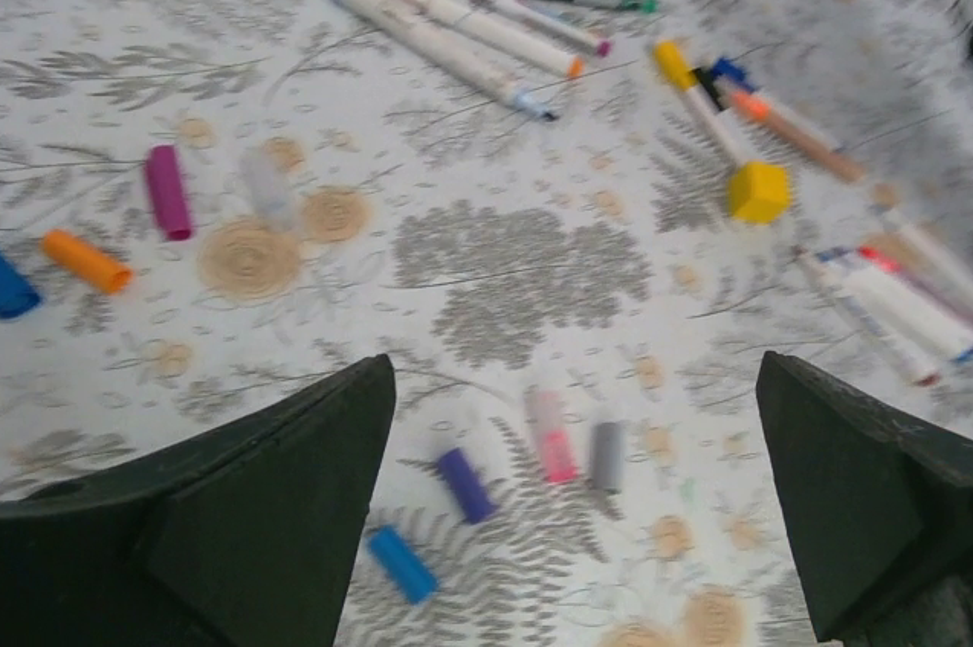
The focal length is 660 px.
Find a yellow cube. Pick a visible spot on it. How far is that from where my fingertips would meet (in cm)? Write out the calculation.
Where the fingertips would meet: pixel (572, 370), depth: about 14.9 cm
Yellow cube: pixel (761, 182), depth: about 37.4 cm
Ahead = object depth - fingertip depth = 37.4 - 14.9 = 22.5 cm
Right of the fingertips: about 10.4 cm
Down from the fingertips: about -7.9 cm
Distance = sqrt(ahead^2 + right^2 + down^2) = sqrt(22.5^2 + 10.4^2 + (-7.9)^2) = 26.0 cm
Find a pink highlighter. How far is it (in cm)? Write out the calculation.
Pixel: (544, 403)
Opposite edges: (542, 390), (563, 482)
Apparent span = sqrt((563 - 542)^2 + (482 - 390)^2) = 94 px
True span: about 4.1 cm
Depth = focal length * true span / apparent span = 660 * 4.1 / 94 = 28.8 cm
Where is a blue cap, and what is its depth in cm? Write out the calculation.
Pixel: (410, 574)
Opposite edges: (376, 531), (427, 596)
Apparent span = sqrt((427 - 376)^2 + (596 - 531)^2) = 83 px
True span: about 3.1 cm
Depth = focal length * true span / apparent span = 660 * 3.1 / 83 = 24.7 cm
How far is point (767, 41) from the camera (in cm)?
47.6
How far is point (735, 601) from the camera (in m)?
0.292
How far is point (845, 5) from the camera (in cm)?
53.5
